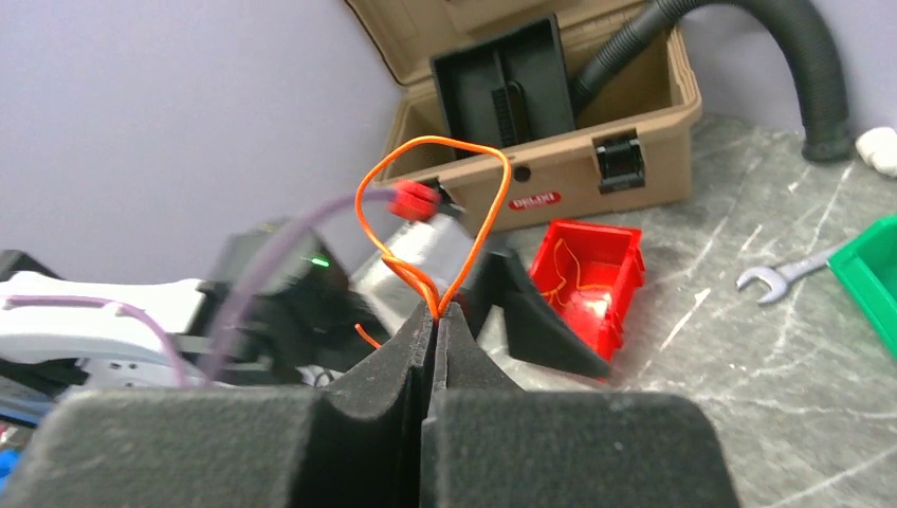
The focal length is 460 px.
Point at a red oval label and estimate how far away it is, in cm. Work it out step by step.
Location: (539, 200)
Edge pixels: (509, 206), (560, 196)
Apparent size = √((560 − 509)² + (206 − 196)²) = 52 px
Physical size ≈ 7.6 cm
Depth = focal length × physical size ÷ apparent size = 460 × 7.6 ÷ 52 = 67.2 cm
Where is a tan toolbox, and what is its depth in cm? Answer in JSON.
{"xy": [652, 92], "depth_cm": 69.1}
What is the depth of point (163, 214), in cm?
65.9
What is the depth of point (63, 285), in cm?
36.3
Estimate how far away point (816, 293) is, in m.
0.501
